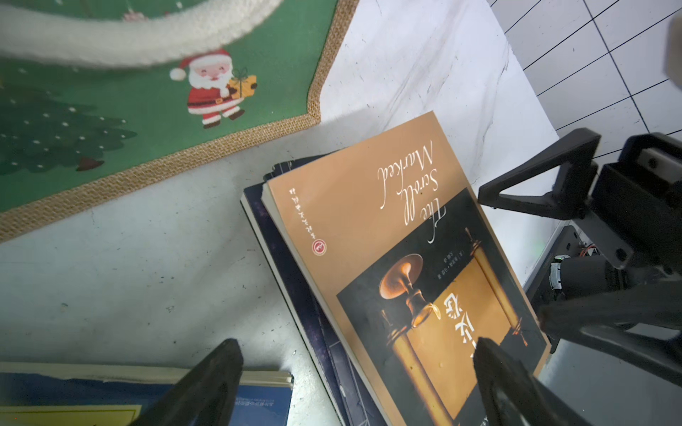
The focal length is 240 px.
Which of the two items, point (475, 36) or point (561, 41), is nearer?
point (475, 36)

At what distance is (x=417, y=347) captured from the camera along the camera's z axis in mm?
142

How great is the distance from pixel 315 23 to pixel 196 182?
0.427 ft

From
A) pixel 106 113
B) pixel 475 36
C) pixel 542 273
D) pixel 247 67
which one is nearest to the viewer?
pixel 106 113

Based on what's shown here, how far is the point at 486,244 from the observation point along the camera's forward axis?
0.19 metres

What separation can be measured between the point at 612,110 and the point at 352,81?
50.9cm

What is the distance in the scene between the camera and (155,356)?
14.8 centimetres

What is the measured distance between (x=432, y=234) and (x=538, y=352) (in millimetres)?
132

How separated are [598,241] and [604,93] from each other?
446 millimetres

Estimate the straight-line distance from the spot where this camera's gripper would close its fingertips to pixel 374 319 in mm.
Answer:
39

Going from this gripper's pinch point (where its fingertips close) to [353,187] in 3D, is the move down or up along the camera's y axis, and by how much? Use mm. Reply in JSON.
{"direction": "up", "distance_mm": 65}

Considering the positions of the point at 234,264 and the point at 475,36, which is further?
the point at 475,36

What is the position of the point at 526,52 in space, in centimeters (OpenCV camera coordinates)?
(35.2, -31.0, 48.8)

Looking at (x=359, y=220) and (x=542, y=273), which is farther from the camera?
(x=542, y=273)

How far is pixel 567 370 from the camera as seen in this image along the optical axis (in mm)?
321

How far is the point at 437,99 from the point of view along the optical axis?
1.052 ft

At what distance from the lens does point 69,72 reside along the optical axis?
0.321 ft

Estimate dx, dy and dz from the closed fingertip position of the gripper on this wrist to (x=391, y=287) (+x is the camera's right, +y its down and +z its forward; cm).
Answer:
(2.2, -1.0, 4.6)

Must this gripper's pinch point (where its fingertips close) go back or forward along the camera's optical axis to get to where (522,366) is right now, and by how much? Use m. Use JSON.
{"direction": "back", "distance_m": 0.018}

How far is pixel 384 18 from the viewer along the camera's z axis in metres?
0.30

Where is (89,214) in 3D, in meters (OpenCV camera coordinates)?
(-0.162, 0.000, 0.147)

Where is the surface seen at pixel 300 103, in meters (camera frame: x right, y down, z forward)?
(-0.046, -0.091, 0.211)

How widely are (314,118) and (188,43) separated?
0.15 m

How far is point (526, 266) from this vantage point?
1.093 feet

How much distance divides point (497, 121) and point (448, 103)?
107 millimetres

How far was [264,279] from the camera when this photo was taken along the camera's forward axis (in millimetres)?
184

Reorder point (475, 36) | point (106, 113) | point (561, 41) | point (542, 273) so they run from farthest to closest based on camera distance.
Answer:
point (561, 41), point (475, 36), point (542, 273), point (106, 113)
